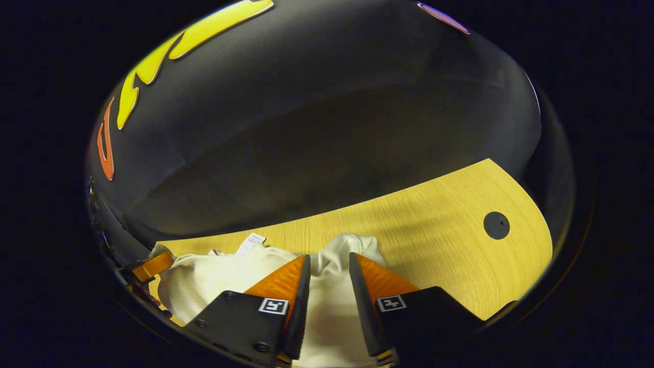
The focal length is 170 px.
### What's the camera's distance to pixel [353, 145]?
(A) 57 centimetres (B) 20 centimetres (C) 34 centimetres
B

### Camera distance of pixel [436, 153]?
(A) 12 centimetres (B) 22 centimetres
B

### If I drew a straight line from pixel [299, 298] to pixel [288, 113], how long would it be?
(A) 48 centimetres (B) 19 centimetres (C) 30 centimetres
B

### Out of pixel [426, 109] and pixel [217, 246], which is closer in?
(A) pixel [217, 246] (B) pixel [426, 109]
B

